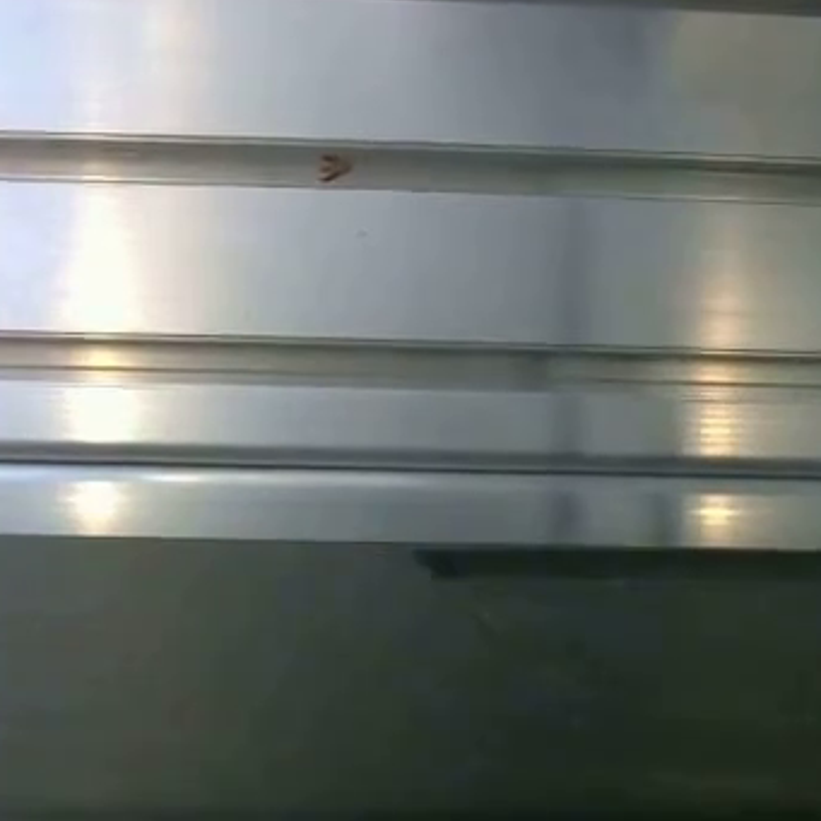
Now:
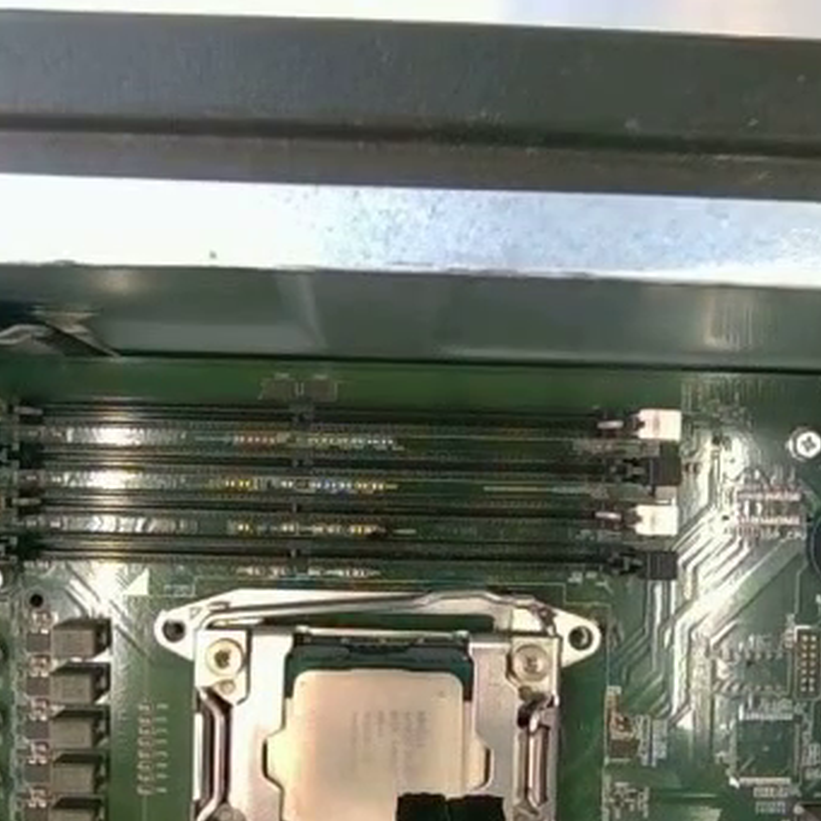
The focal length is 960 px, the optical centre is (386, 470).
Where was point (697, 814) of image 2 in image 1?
out of view
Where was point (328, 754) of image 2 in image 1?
out of view
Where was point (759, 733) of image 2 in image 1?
out of view
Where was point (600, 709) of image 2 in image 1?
out of view
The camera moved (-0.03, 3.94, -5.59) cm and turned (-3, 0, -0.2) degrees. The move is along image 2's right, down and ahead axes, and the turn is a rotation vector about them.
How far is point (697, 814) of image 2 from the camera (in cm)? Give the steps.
In image 1: out of view, so can't triangulate
Depth ≈ 22.5 cm
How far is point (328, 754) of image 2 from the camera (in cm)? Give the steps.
In image 1: out of view, so can't triangulate
Depth ≈ 21.4 cm
